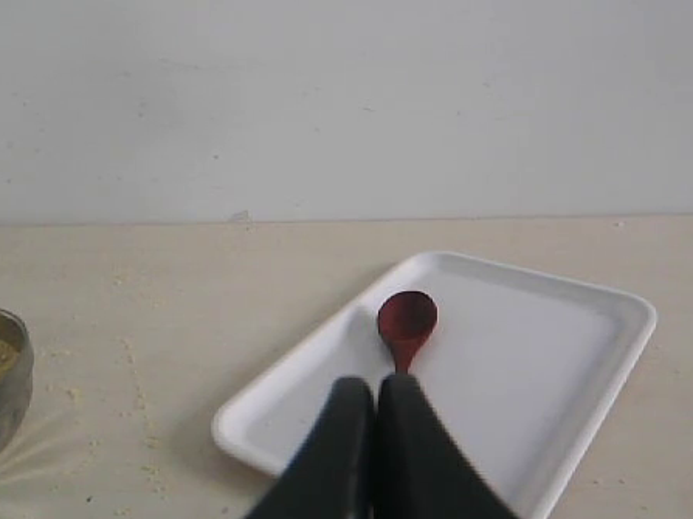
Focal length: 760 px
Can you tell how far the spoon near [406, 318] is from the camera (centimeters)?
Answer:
52.7
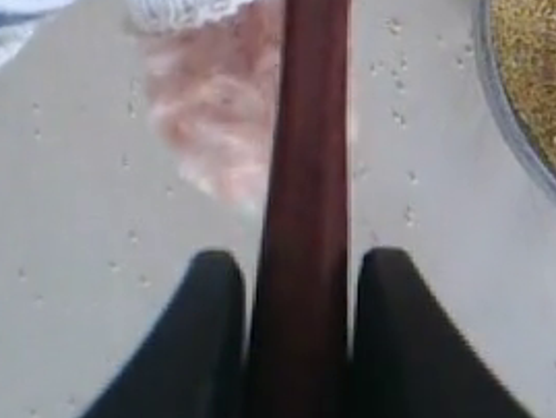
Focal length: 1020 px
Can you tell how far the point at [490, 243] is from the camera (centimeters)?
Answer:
33.0
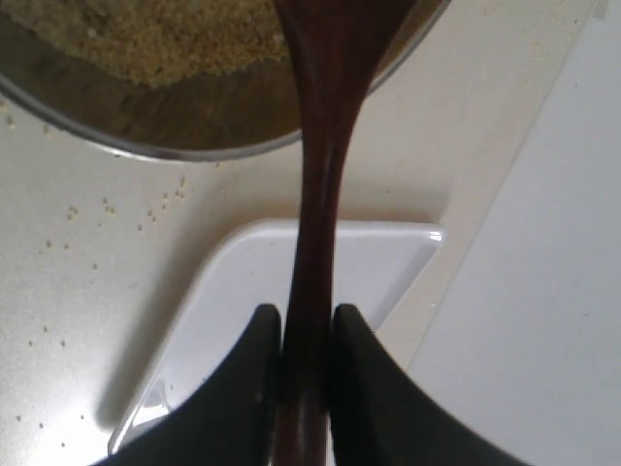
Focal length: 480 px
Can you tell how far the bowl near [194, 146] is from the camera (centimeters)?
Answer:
11.6
